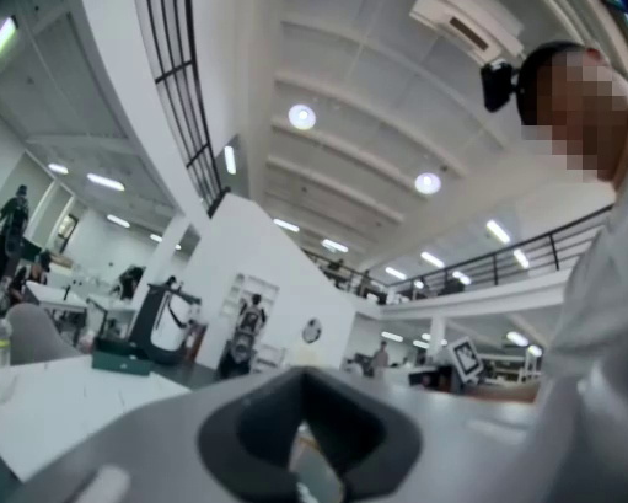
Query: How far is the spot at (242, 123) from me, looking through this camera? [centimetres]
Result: Around 374.0 cm
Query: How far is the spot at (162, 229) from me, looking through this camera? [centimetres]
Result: Around 473.5 cm
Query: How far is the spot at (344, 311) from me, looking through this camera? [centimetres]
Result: Around 412.9 cm
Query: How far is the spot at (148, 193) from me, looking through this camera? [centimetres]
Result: Around 295.1 cm
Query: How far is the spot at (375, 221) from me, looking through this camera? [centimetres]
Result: Around 736.4 cm
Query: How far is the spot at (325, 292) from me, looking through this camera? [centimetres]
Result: Around 413.7 cm
